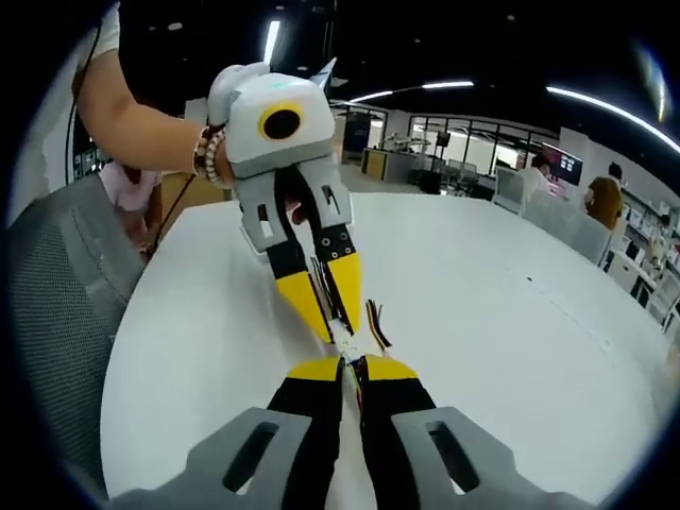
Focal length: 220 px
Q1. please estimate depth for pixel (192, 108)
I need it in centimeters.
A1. Somewhere near 346.8 centimeters.

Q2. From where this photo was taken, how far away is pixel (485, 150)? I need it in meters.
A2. About 4.197 meters.

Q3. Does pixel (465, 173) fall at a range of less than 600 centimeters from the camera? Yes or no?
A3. yes

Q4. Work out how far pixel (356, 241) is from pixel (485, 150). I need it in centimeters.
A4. That's roughly 569.0 centimeters.

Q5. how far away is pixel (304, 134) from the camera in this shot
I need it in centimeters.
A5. Roughly 12.1 centimeters.

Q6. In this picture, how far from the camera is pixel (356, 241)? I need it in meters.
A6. I'd say 0.356 meters.

